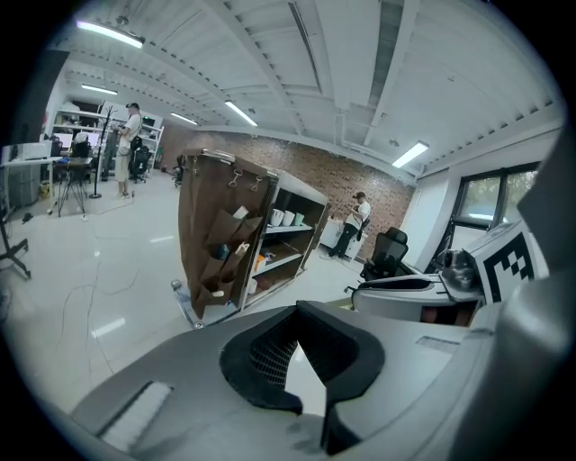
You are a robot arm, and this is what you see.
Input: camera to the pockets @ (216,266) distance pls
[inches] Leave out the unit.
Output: 20.1
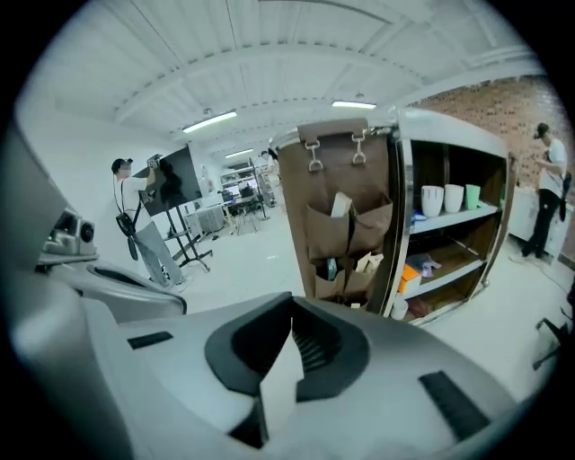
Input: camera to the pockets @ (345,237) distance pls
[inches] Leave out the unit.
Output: 12.5
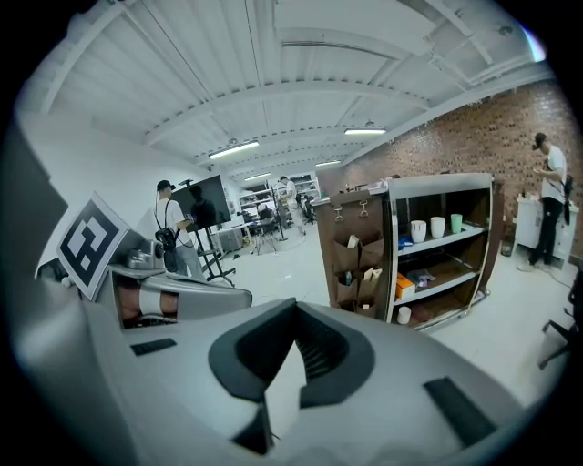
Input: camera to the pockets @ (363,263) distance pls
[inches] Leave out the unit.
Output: 21.6
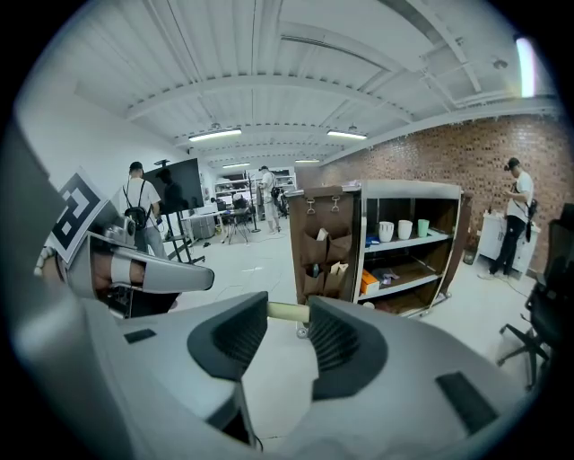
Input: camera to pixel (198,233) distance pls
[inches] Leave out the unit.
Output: 140.0
